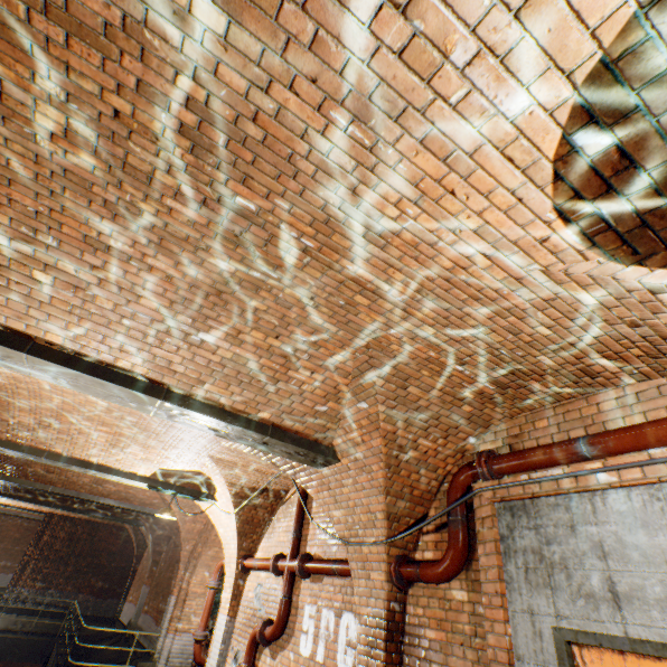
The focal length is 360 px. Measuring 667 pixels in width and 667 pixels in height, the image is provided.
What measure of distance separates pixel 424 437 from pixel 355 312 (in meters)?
1.98

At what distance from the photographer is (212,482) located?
25.6 feet

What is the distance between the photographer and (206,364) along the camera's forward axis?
357 cm

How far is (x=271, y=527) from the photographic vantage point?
7.76 m

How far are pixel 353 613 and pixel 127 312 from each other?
4.77 metres

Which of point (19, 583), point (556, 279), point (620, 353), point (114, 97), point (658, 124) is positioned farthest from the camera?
point (19, 583)

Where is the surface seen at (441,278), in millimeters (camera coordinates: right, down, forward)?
(753, -384, 2526)

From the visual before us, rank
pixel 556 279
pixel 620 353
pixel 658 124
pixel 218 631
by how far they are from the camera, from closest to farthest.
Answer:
pixel 658 124 < pixel 556 279 < pixel 620 353 < pixel 218 631

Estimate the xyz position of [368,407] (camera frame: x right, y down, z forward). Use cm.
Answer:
(38, 81, 386)

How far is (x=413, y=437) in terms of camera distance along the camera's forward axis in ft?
13.4

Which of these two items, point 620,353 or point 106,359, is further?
point 106,359

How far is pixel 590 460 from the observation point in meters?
3.22

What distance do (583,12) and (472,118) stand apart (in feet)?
1.48

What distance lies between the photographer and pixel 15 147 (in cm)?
214

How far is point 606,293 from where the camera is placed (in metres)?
2.31

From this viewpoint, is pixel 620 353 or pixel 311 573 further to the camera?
pixel 311 573

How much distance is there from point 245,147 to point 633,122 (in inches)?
69.2

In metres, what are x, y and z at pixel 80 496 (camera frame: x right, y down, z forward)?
(-7.70, 4.95, 10.64)

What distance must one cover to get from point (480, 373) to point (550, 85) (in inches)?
97.8

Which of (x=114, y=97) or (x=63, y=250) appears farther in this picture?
(x=63, y=250)

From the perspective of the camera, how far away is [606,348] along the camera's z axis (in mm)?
2858

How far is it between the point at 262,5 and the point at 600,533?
4.02 meters

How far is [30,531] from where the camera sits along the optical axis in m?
23.6
